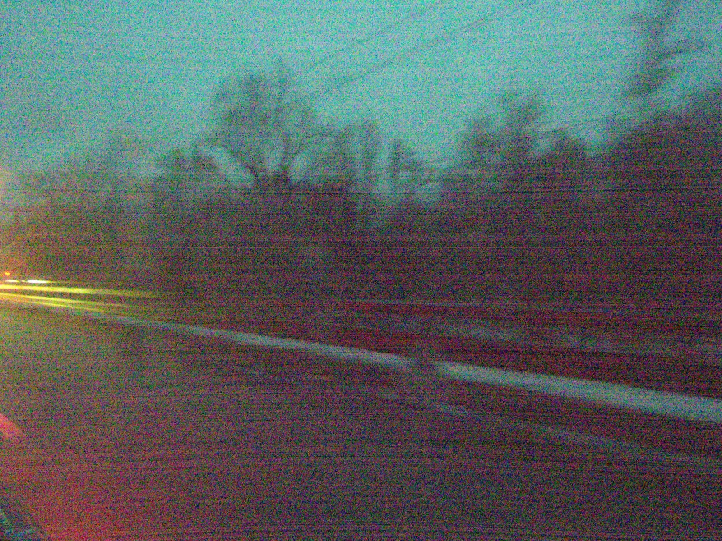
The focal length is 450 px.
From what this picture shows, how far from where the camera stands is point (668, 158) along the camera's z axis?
27.0 m

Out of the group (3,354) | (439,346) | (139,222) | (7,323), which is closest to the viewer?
(3,354)

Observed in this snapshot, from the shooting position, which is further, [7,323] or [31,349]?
[7,323]

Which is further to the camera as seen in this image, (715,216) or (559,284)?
(715,216)

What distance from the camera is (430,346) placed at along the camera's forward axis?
1869 cm

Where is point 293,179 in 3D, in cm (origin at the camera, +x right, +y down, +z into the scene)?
(-628, -831, 4199)

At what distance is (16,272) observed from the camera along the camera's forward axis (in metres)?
27.5

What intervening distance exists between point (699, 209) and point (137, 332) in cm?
2995

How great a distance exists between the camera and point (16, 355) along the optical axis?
8687 mm

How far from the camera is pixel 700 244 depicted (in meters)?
25.2

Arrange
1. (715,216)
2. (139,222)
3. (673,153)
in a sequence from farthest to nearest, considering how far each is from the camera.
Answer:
(139,222), (715,216), (673,153)

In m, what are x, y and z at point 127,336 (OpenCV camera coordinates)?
(-5.70, 1.57, 10.82)

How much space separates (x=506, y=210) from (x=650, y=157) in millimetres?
10508

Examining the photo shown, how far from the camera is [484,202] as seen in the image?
40.7 m

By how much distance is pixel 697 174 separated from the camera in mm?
30785

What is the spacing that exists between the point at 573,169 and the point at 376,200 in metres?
19.4

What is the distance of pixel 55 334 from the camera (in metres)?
11.5

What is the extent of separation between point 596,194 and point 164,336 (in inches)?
1833

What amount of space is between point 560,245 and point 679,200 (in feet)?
51.8

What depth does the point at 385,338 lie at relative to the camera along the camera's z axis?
23.7 m

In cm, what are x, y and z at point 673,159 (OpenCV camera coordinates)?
(1723, -597, 2541)

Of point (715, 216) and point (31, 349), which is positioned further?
point (715, 216)

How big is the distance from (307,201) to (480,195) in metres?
15.9
